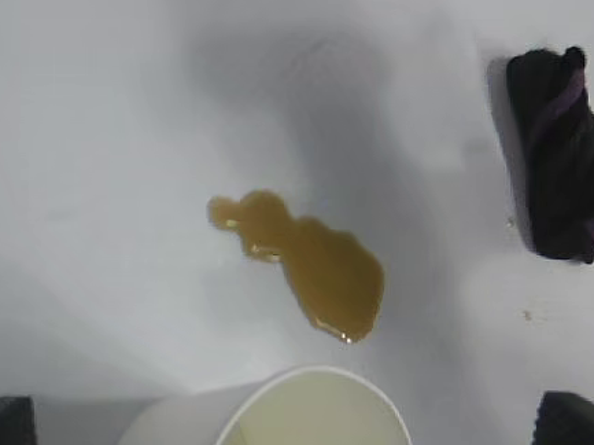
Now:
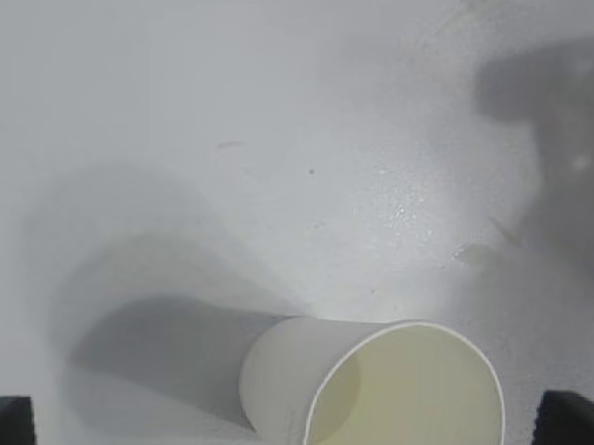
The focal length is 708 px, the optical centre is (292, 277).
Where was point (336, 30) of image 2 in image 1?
[160, 85]
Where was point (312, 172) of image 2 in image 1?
[157, 234]
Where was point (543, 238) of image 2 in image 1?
[403, 275]
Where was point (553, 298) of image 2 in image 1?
[424, 334]
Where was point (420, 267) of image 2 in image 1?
[289, 321]
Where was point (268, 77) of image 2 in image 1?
[92, 138]
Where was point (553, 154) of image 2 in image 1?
[395, 192]
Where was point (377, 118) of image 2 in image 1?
[218, 172]
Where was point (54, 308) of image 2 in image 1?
out of view
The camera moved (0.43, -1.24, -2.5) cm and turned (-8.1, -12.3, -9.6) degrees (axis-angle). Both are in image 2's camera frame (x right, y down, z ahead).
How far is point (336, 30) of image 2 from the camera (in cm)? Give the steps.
Same point in image 1: (160, 85)
Lens distortion: small
Corrected for the turn = (160, 85) rotated by (8.1, 12.3, 9.6) degrees = (354, -32)
Shift in y = -32 − 30 = -62 px
Pixels from centre = -32 − 277 = -309 px
Depth = (focal length × move down − pixels from centre × move ahead) / shift = (708 × (-1.24) − (-309) × (-2.5)) / (-62) = (-877.92 − 772.5) / (-62) = -1650.42 / (-62) = 26.6 cm
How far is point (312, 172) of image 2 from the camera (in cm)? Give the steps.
Same point in image 1: (157, 234)
Lens distortion: small
Corrected for the turn = (157, 234) rotated by (8.1, 12.3, 9.6) degrees = (326, 124)
Shift in y = 124 − 172 = -48 px
Pixels from centre = 124 − 277 = -153 px
Depth = (focal length × move down − pixels from centre × move ahead) / shift = (708 × (-1.24) − (-153) × (-2.5)) / (-48) = (-877.92 − 382.5) / (-48) = -1260.42 / (-48) = 26.3 cm
